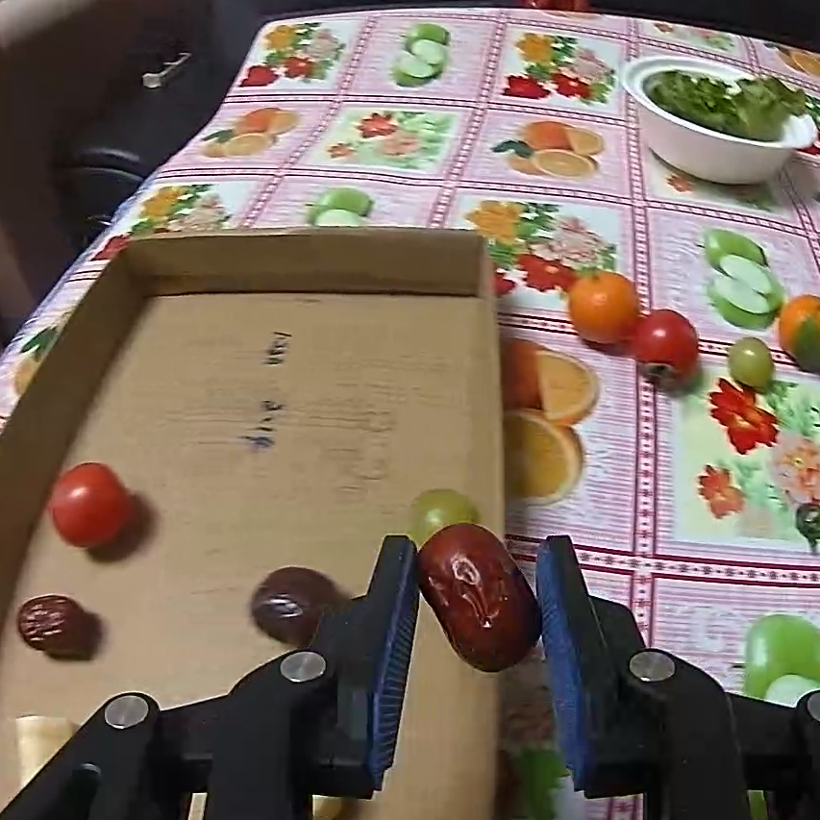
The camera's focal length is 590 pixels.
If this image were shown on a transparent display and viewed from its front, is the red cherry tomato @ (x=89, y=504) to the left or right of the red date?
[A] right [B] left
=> B
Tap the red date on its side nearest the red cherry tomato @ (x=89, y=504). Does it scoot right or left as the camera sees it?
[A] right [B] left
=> A
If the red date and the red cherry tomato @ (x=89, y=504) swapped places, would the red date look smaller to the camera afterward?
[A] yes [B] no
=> A
